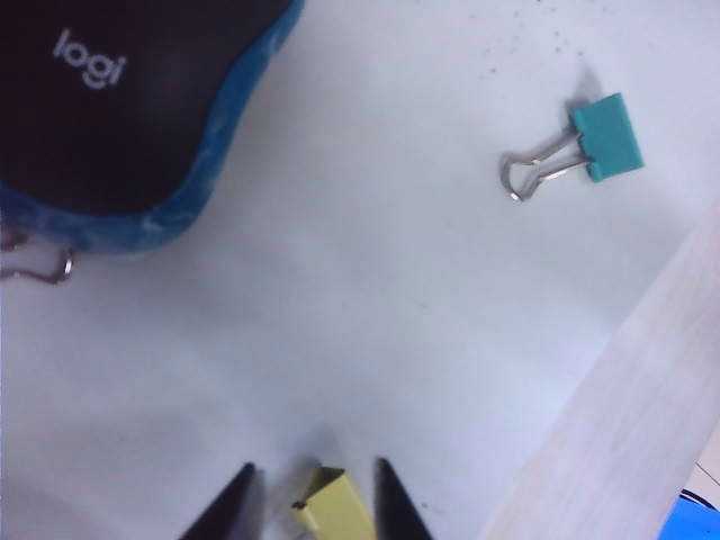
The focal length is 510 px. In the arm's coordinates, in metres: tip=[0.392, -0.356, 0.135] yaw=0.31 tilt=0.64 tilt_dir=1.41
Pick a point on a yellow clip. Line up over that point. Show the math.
Yellow clip: at (334, 510)
Where the gripper would land: (279, 416)
Offset right in the picture ~ 0.014 m
Offset up in the picture ~ -0.023 m
Picture right, in the arm's axes = (cos(yaw), sin(yaw)) = (cos(0.31), sin(0.31)) = (0.952, 0.305)
Picture up, in the arm's axes = (-sin(yaw), cos(yaw)) = (-0.305, 0.952)
Move = offset right * picture right + offset up * picture up = 0.014 * (0.952, 0.305) + (-0.023) * (-0.305, 0.952) = (0.020, -0.018) m
Target = tip + move = (0.392, -0.356) + (0.020, -0.018) = (0.412, -0.374) m
Length of the move = sqrt(0.020**2 + (-0.018)**2) = 0.027 m
Lined up to begin with (within 0.02 m)? 0.027 >= 0.02, so no
